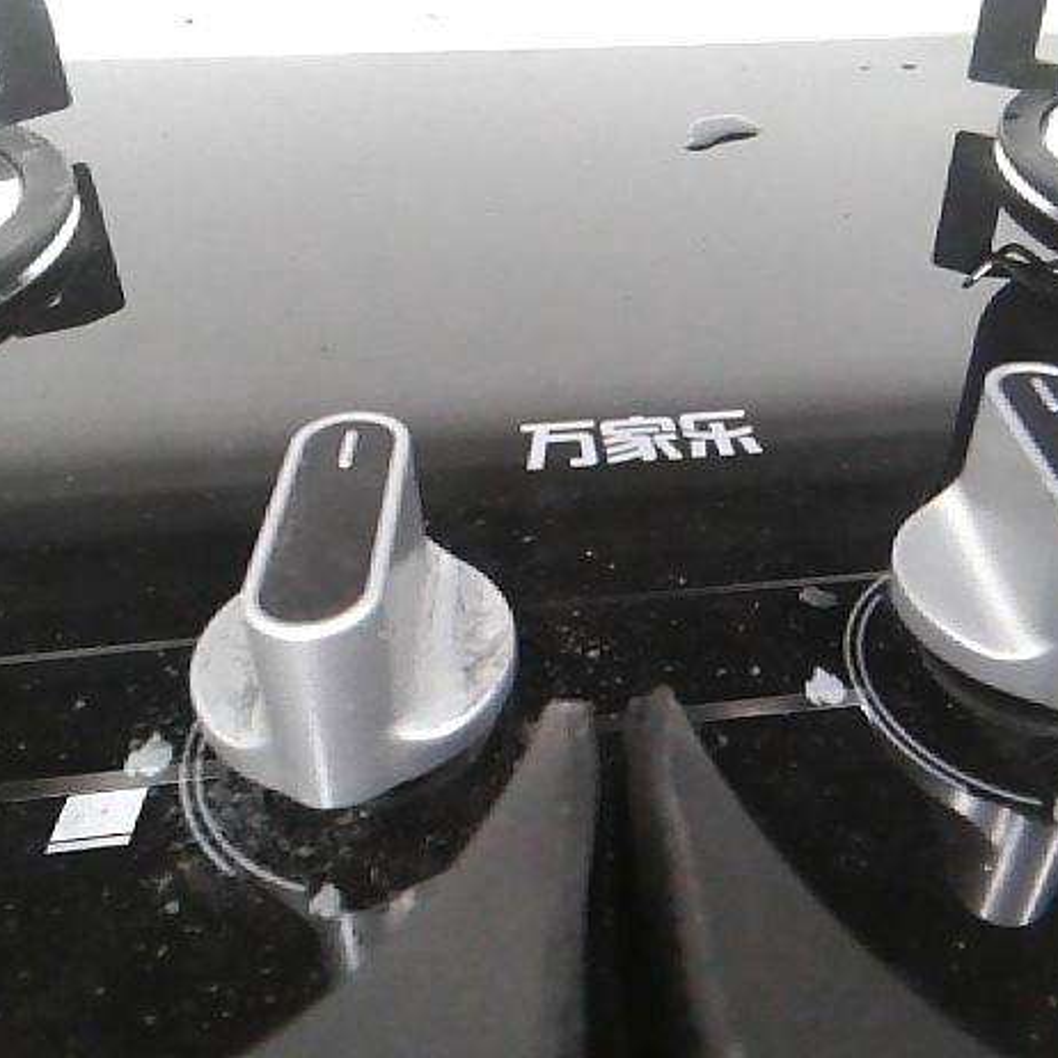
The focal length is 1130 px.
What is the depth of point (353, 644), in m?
0.127
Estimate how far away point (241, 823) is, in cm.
15.7
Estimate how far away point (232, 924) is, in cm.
14.5
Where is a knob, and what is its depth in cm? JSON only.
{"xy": [351, 669], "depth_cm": 12.9}
